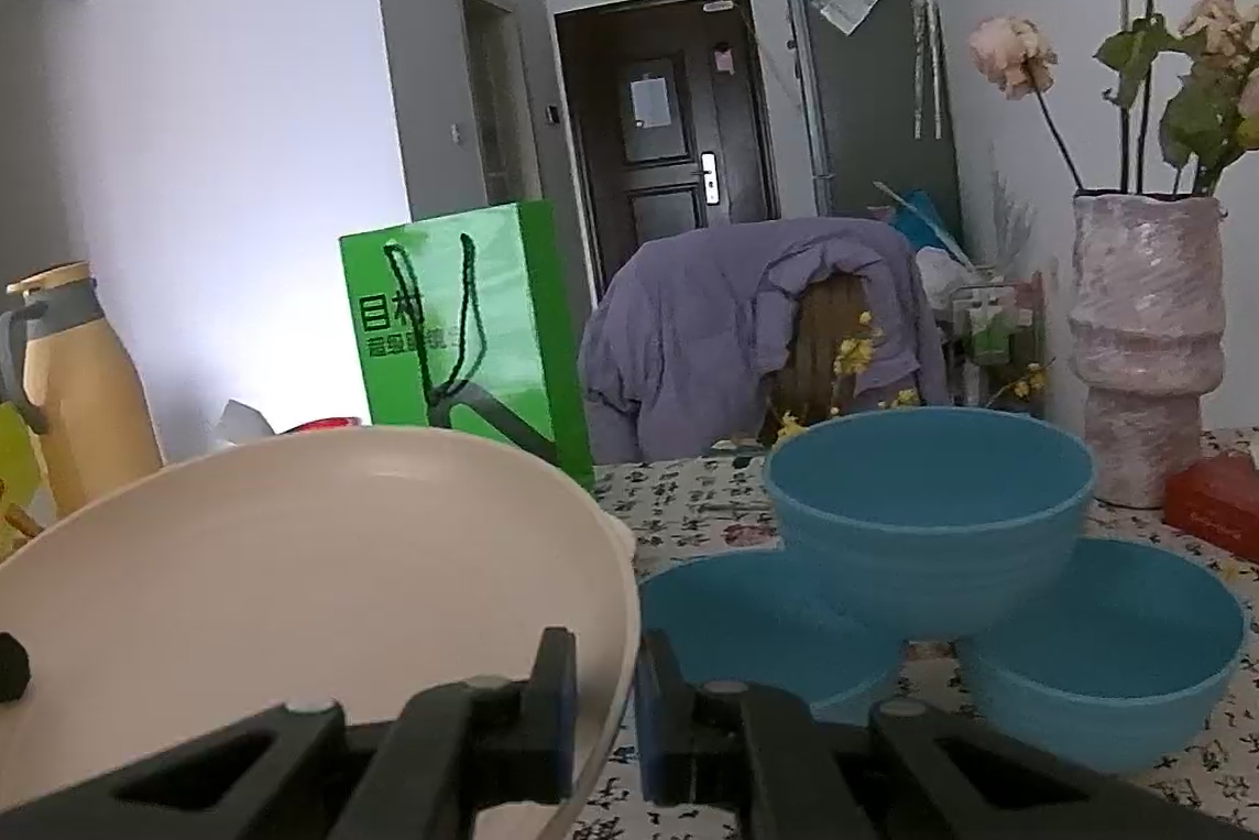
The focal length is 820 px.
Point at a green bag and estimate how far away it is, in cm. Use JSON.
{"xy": [455, 303], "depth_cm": 70.6}
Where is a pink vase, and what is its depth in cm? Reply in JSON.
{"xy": [1146, 318], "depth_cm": 52.3}
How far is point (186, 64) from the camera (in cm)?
301.0
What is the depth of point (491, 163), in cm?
402.1
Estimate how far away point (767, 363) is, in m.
1.336
